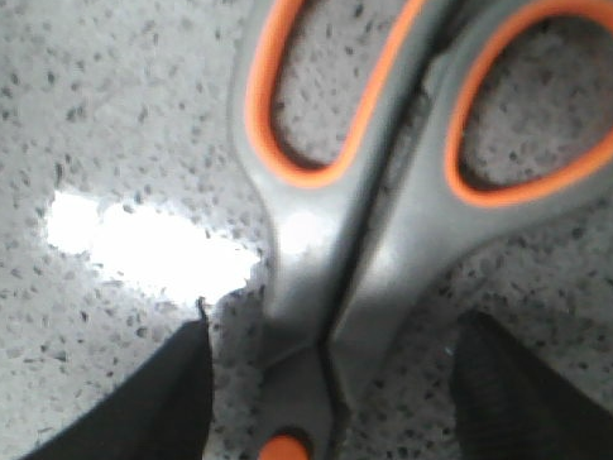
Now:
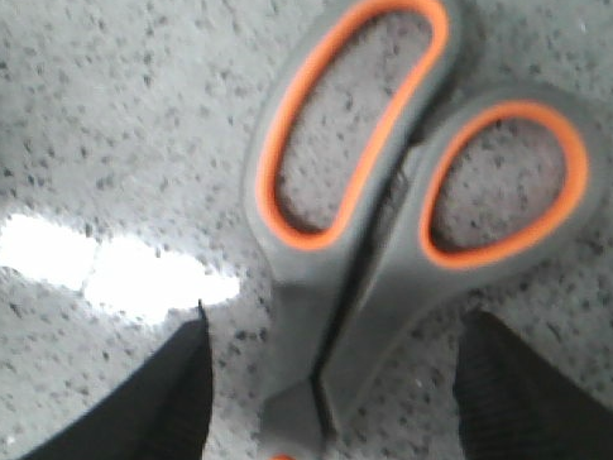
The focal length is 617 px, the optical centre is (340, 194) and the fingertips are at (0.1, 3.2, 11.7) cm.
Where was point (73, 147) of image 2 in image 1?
[40, 72]
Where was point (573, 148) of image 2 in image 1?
out of view
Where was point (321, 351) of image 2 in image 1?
[329, 312]
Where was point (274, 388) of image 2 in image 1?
[276, 355]
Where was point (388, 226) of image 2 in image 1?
[407, 160]
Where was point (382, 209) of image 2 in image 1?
[399, 138]
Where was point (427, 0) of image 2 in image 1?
out of view
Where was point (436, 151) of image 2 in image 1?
[464, 62]
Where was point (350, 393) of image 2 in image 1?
[363, 362]
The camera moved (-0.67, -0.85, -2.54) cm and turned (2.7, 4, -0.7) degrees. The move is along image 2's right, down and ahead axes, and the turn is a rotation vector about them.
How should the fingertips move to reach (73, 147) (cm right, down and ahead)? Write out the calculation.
Same point in image 1: (40, 72)
Lens distortion: small
Corrected for the turn = (40, 72) rotated by (-2.7, -4, 0.7) degrees = (-11, 94)
Parallax in x = -11 - 73 = -84 px
Pixels from centre = -11 - 340 = -351 px
Depth = (focal length * move right - pixels from centre * move ahead) / parallax = (617 * (-0.67) - (-351) * (-2.54)) / (-84) = (-413.39 - 891.54) / (-84) = -1304.93 / (-84) = 15.5 cm
Right of the camera = (x - centre x) * depth / focal length = (73 - 340) * 15.5 / 617 = -6.7 cm
Down from the camera = (y - centre y) * depth / focal length = (147 - 194) * 15.5 / 617 = -1.2 cm
Offset = (right, down, depth) - fingertips = (-6.7, -1.2, 15.5) - (0.1, 3.2, 11.7) = (-6.8, -4.4, 3.8) cm
Would closing now pinch that exact spot? no
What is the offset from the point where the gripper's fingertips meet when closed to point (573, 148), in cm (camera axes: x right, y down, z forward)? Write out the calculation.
Same point in image 1: out of view, so can't triangulate
Depth ~ 13.8 cm
Right of the camera = (x - centre x) * depth / focal length = (573 - 340) * 13.8 / 617 = 5.2 cm
Down from the camera = (y - centre y) * depth / focal length = (148 - 194) * 13.8 / 617 = -1.0 cm
Offset = (right, down, depth) - fingertips = (5.2, -1.0, 13.8) - (0.1, 3.2, 11.7) = (5.1, -4.2, 2.1) cm
Would closing now pinch that exact spot? no
